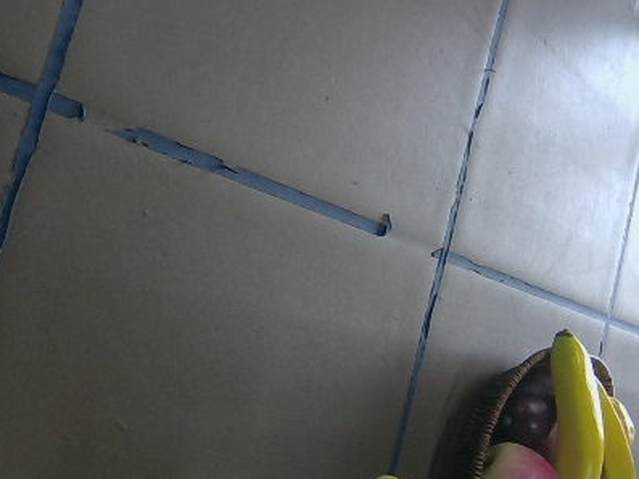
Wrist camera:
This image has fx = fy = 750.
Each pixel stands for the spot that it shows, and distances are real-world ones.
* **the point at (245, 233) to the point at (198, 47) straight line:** 12.4 cm
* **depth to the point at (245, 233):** 48.9 cm
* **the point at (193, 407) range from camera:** 47.7 cm
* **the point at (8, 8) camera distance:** 35.5 cm
